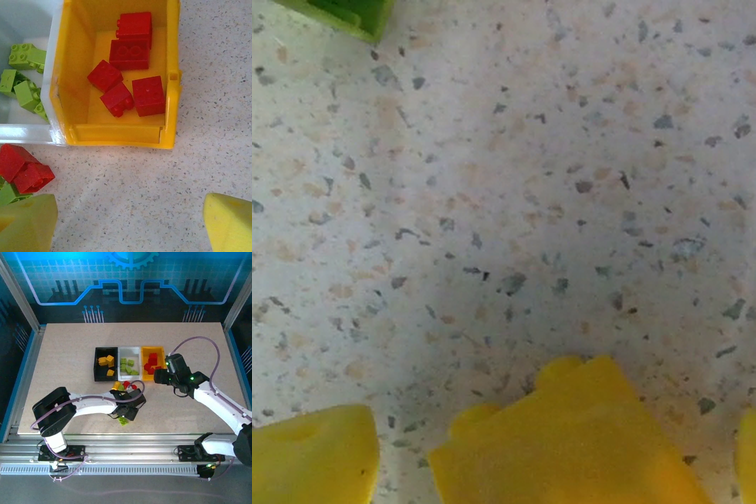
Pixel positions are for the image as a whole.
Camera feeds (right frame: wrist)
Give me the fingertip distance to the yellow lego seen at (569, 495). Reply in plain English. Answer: Measured from the fingertips, the yellow lego seen at (569, 495) is 2.1 cm away.
